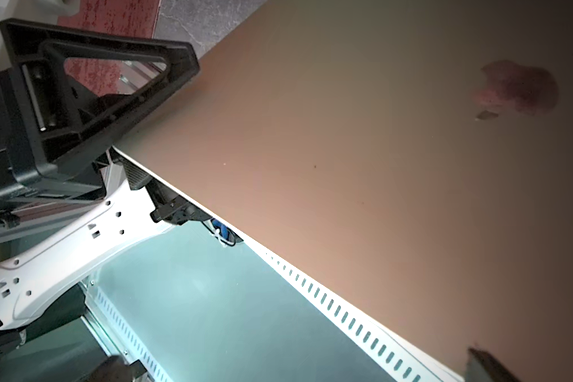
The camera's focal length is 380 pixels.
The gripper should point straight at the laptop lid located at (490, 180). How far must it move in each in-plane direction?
0.069 m to the right, 0.022 m up
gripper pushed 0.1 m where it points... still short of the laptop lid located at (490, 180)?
no
